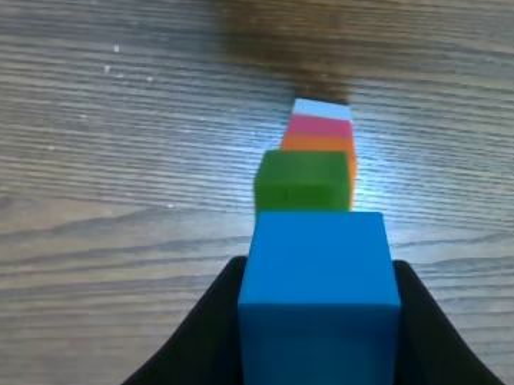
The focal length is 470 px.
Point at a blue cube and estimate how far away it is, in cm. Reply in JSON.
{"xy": [319, 299], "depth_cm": 7.5}
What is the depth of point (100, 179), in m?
0.235
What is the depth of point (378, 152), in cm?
22.8
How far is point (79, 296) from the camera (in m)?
0.255
